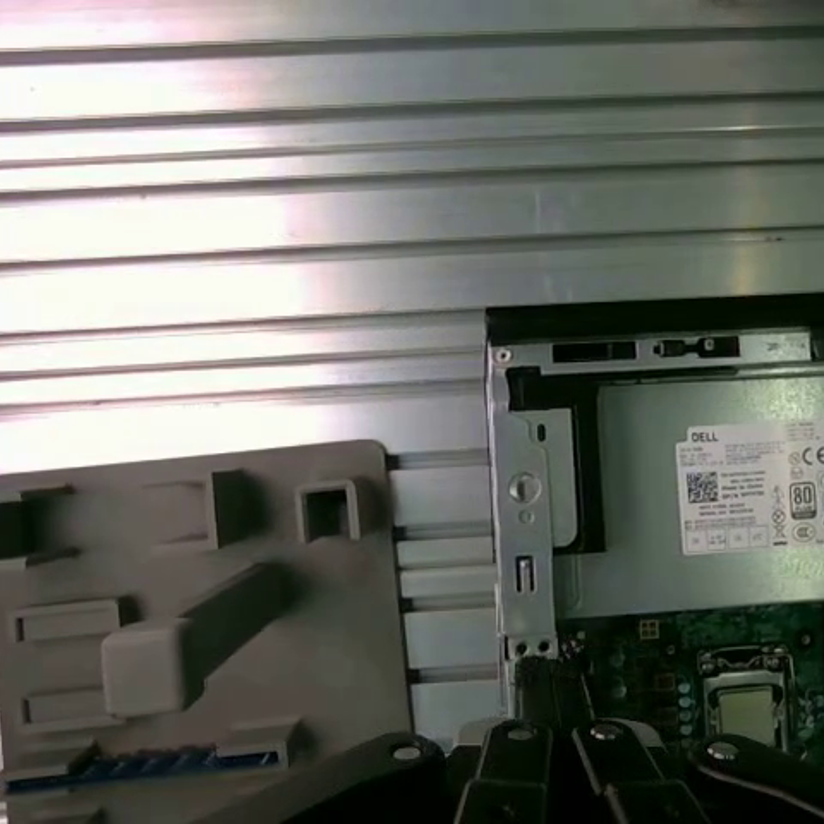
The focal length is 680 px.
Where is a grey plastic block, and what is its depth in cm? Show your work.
Pixel: (79, 618)
Opposite edges: (14, 627), (118, 615)
Span in the image = sqrt((118 - 14)^2 + (627 - 615)^2) = 105 px
Physical span ≈ 5.5 cm
Distance = focal length * physical span / span in the image = 680 * 5.5 / 105 = 35.6 cm
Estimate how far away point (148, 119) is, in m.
0.379
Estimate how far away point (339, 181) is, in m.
0.382
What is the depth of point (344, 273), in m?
0.381
